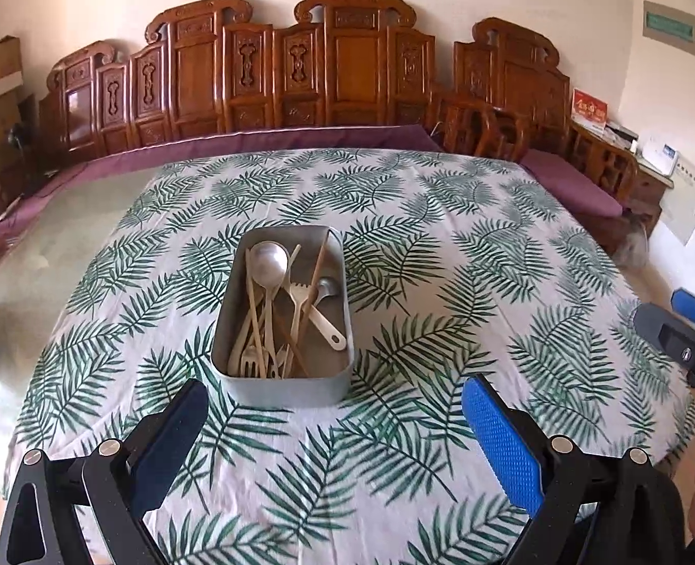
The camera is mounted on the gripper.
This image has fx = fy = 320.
Q: I want to know how far the metal tray located at <280, 388> is from the camera.
A: 23.9 centimeters
Q: From the camera, how far is the surface at <406, 441>?
A: 24.9 centimeters
Q: How much distance lies between the surface at <391, 409> and the metal tray located at <280, 388>, point to point?
A: 10.5 centimeters
